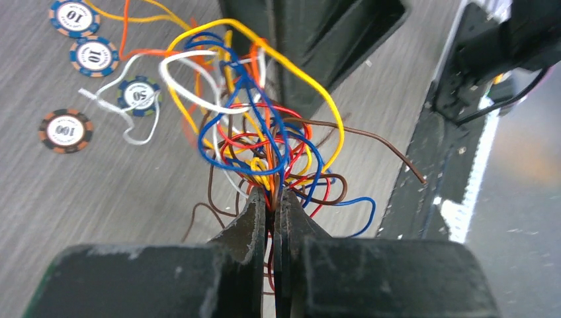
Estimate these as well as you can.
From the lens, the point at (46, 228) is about 24.1 cm away.
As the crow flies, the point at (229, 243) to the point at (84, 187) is 23.7 cm.
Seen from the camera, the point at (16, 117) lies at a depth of 24.3 cm.
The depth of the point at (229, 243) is 7.9 cm.
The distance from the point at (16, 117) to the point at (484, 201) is 54.4 cm.
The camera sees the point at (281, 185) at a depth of 13.6 cm.
